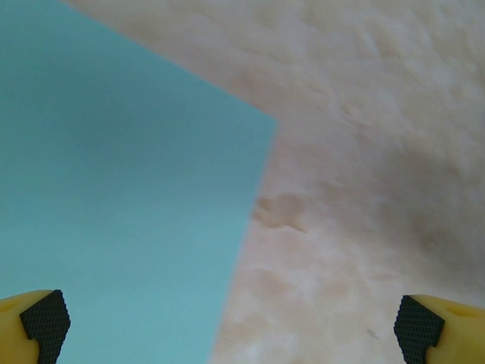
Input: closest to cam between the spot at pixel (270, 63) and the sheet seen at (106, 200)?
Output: The sheet seen at (106, 200)
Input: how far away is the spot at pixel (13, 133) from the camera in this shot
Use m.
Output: 0.175m
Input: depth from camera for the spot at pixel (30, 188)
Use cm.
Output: 17.5cm
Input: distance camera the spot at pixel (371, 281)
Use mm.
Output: 282mm
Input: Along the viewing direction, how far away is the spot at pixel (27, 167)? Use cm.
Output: 17.6cm
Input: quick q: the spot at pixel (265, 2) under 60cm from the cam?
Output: Yes
